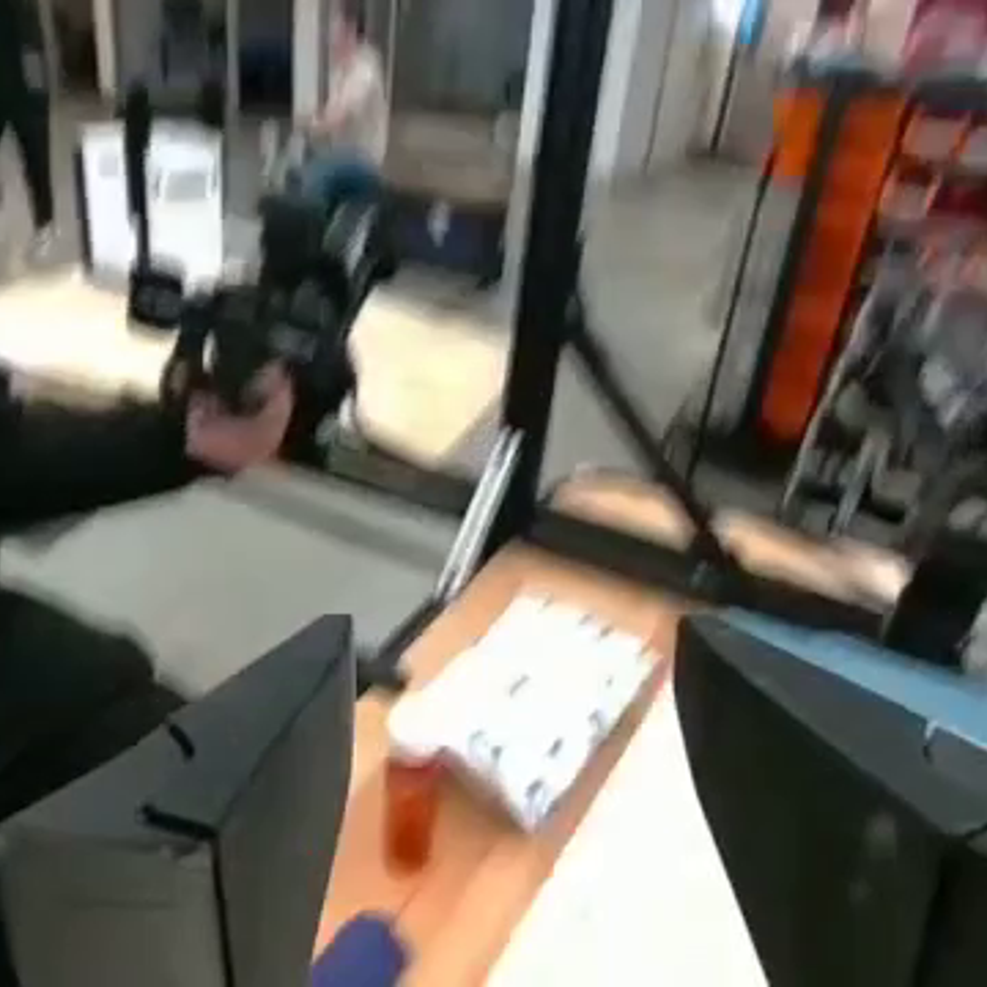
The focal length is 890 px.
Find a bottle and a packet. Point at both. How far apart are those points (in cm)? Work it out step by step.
Bottle: at (409, 804), depth ≈ 50.6 cm
Packet: at (535, 697), depth ≈ 58.8 cm
Offset across the image ≈ 9.2 cm
Depth offset = 58.8 - 50.6 = 8.2 cm
Total distance = sqrt(offset across the image^2 + depth offset^2) = sqrt(9.2^2 + 8.2^2) = 12.3 cm
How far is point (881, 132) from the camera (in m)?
2.098
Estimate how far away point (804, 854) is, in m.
0.076
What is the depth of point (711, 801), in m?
0.095
